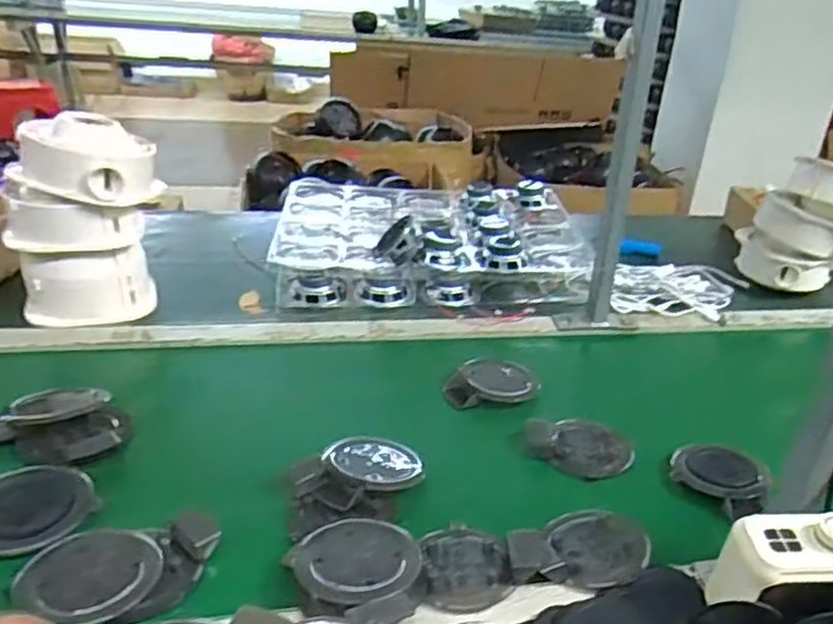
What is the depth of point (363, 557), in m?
0.51
